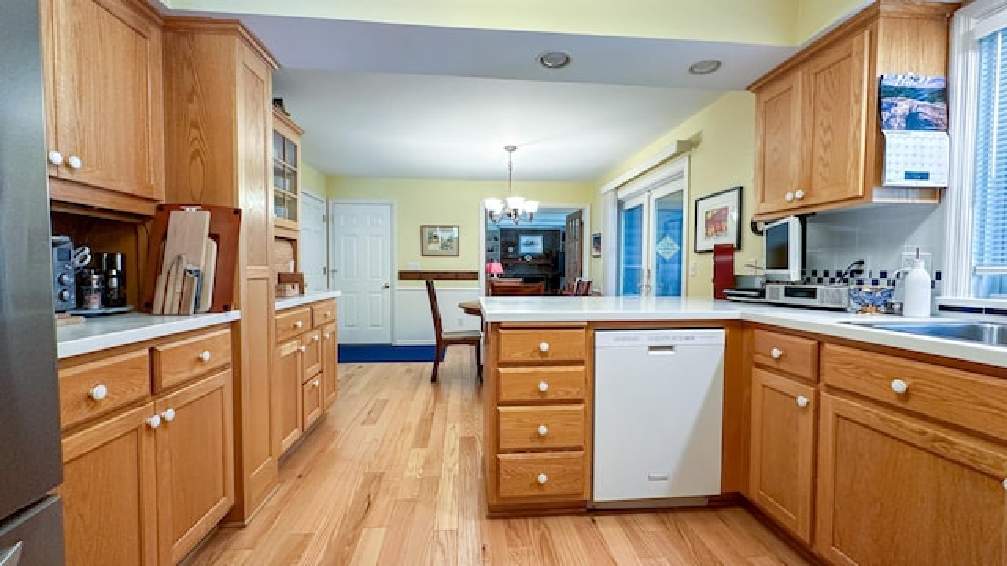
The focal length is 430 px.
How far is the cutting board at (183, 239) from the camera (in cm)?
160.9
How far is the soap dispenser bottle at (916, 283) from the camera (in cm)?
160.1
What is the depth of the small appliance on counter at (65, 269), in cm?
143.2
